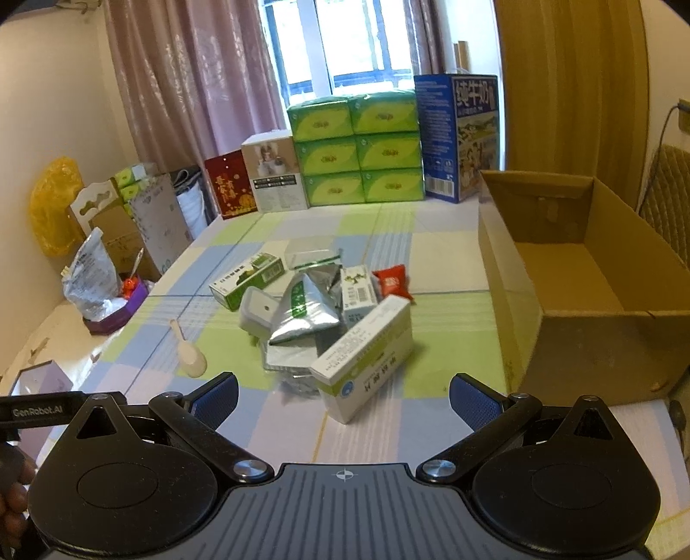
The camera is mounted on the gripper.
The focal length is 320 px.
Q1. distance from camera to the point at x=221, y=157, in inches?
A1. Approx. 26.2 inches.

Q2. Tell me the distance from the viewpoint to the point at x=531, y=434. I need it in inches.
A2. Approx. 2.9 inches.

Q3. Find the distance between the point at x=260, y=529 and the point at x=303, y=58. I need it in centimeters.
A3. Approx. 190.5 centimeters.

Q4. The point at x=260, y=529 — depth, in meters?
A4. Approx. 0.041 meters.

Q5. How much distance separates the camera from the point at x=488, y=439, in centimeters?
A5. Approx. 6.6 centimeters.

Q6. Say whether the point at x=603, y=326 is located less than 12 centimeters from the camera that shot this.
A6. No.

